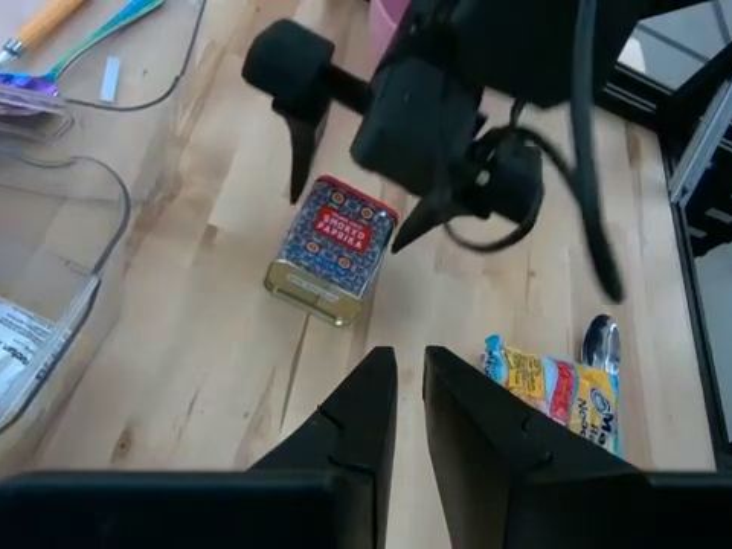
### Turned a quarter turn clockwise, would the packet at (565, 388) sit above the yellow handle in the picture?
no

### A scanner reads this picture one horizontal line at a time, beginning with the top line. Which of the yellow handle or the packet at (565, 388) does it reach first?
the yellow handle

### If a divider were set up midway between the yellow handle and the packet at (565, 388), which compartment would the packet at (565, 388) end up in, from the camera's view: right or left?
right

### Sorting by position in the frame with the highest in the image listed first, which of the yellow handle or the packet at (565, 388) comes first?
the yellow handle

